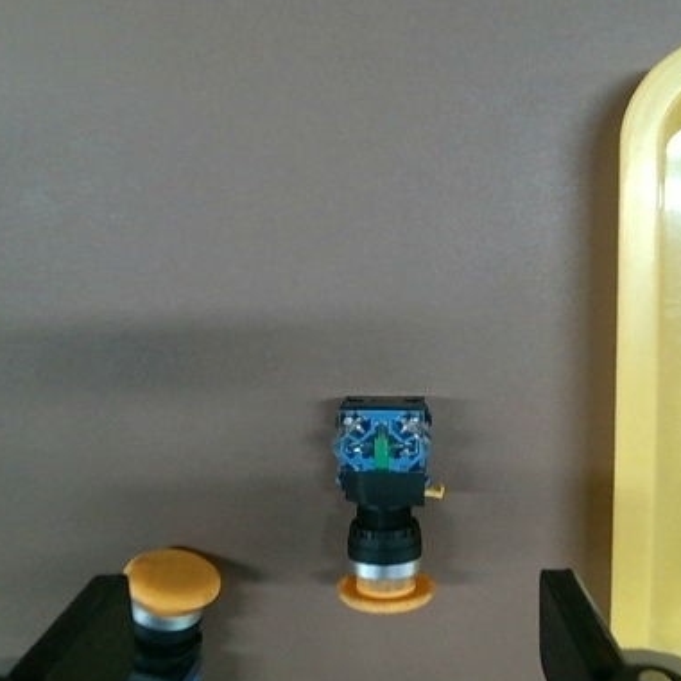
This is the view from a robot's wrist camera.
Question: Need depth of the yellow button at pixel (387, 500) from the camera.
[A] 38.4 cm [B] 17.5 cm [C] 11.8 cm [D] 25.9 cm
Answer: [D]

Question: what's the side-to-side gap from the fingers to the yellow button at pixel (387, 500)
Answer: Right: 1.4 cm

